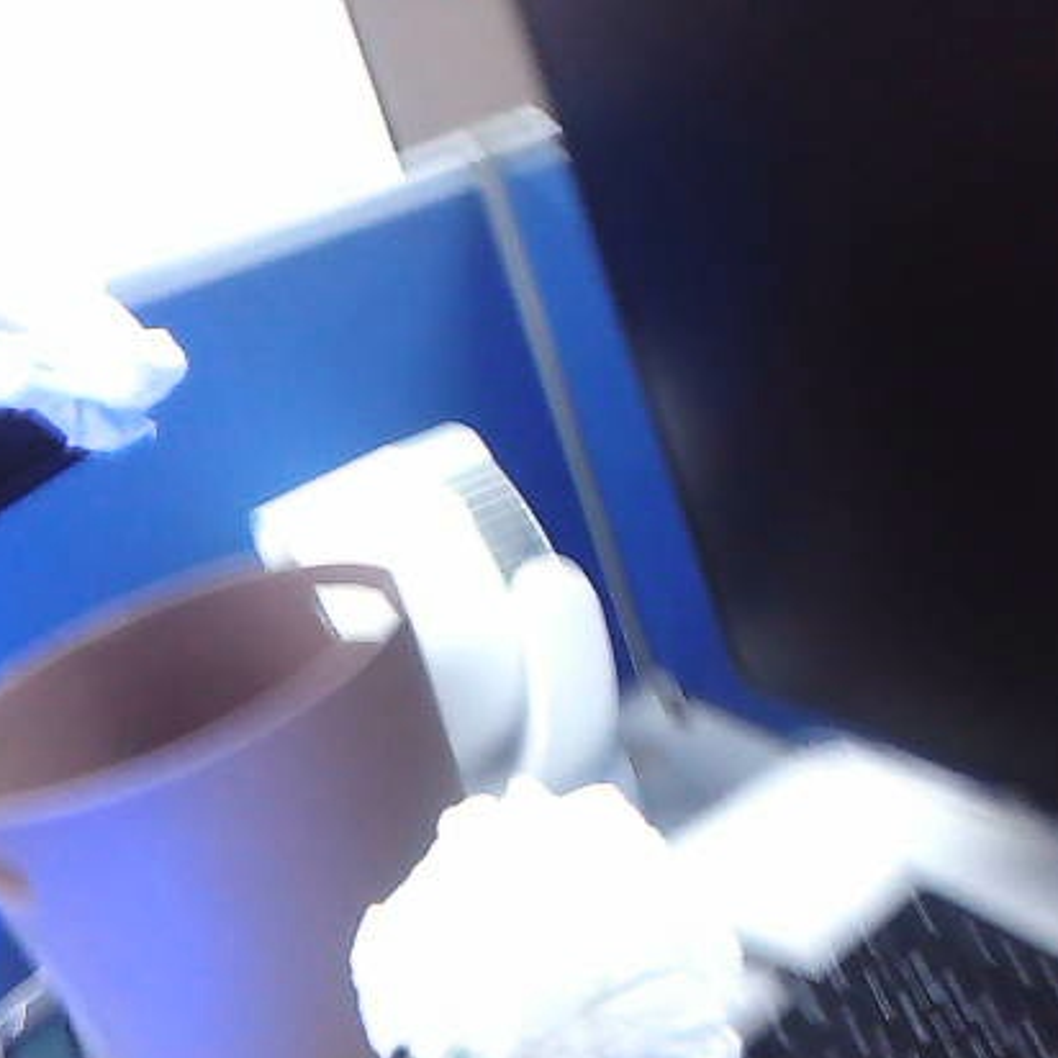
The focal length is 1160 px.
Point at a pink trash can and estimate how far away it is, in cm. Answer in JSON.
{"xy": [188, 869], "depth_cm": 39.5}
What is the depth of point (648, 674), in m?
0.978
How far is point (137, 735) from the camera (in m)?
0.553
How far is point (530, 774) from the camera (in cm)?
68.2
